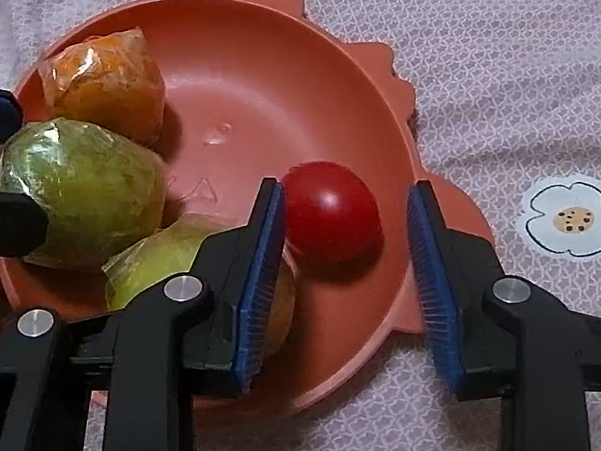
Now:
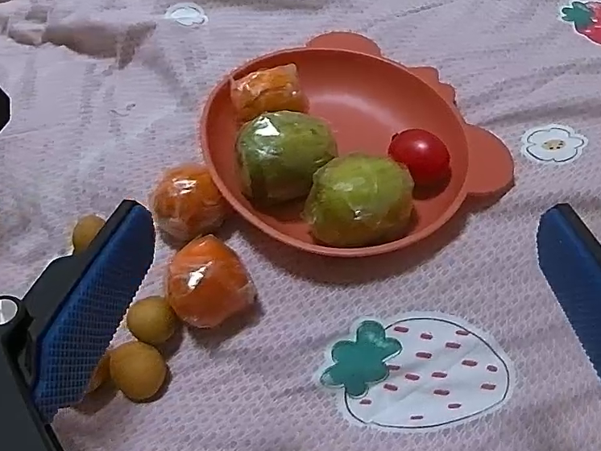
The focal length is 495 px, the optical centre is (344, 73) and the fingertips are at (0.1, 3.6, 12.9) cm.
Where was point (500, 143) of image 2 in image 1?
[477, 211]
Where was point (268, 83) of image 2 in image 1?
[89, 65]
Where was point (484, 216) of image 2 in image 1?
[422, 357]
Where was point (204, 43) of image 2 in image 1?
out of view
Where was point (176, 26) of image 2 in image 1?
out of view
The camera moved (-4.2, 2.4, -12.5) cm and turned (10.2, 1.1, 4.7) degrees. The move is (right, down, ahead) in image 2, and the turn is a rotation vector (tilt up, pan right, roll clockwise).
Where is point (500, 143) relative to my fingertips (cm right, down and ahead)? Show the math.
Same point in image 1: (477, 211)
Lens distortion: small
Corrected for the turn = (477, 211) rotated by (-10.2, -1.1, -4.7) degrees = (491, 299)
Parallax in y = 299 - 143 = 156 px
Pixels from centre = 299 - 73 = 226 px
Depth = (focal length · move down - pixels from centre · move ahead) / parallax = (495 · 2.4 - 226 · (-12.5)) / 156 = (1188 - (-2825)) / 156 = 4013 / 156 = 25.7 cm
Right of the camera ≈ 8.5 cm
Down from the camera ≈ 3.8 cm
Offset = (right, down, depth) - fingertips = (8.5, 3.8, 25.7) - (0.1, 3.6, 12.9) = (8.4, 0.2, 12.8) cm
Between the fingers? no
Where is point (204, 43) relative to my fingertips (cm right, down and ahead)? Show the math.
Same point in image 1: out of view, so can't triangulate
Depth by eye ≈ 33.4 cm
Right of the camera ≈ -9.7 cm
Down from the camera ≈ -2.1 cm
Offset = (right, down, depth) - fingertips = (-9.7, -2.1, 33.4) - (0.1, 3.6, 12.9) = (-9.8, -5.7, 20.5) cm
Between the fingers? no
